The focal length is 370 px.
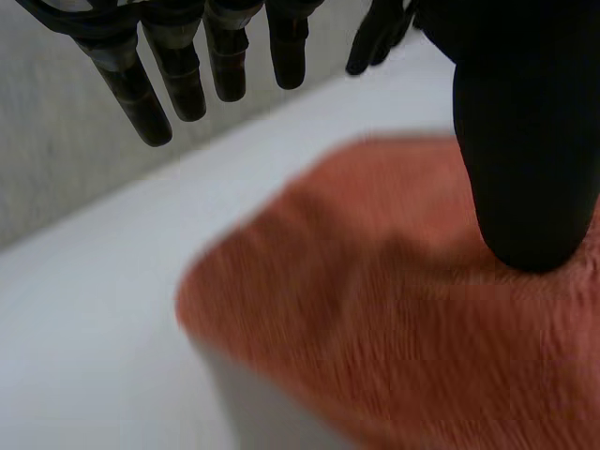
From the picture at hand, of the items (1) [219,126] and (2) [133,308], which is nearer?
(2) [133,308]

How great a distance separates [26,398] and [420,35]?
0.861m

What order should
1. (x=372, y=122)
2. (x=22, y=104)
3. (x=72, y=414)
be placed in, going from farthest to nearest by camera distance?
1. (x=22, y=104)
2. (x=372, y=122)
3. (x=72, y=414)

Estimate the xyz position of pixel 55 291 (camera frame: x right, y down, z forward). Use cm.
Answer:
(-24.0, 6.2, 35.7)

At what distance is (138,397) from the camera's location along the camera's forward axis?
0.211 meters

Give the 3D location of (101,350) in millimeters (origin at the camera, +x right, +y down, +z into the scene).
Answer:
(-139, 85, 255)

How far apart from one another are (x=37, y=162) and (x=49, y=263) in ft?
0.668

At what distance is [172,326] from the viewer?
0.251 m

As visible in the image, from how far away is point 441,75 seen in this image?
1.595ft

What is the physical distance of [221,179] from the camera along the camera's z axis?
0.453m

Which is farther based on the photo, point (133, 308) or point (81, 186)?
point (81, 186)

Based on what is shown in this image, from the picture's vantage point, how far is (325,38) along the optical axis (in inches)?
27.10

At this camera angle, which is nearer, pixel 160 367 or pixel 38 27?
pixel 160 367

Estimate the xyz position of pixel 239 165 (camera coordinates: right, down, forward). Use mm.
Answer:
(-79, -81, 473)

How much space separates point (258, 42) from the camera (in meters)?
0.633

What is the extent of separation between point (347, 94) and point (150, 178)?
0.343 m

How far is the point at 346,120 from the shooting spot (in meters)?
0.469

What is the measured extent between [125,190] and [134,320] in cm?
37.8

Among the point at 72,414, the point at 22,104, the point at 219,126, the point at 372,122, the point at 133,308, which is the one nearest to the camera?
the point at 72,414

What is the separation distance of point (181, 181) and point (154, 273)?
22.6 centimetres

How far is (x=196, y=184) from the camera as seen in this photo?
475 millimetres

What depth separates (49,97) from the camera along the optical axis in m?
0.523

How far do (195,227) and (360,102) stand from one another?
29.7 centimetres
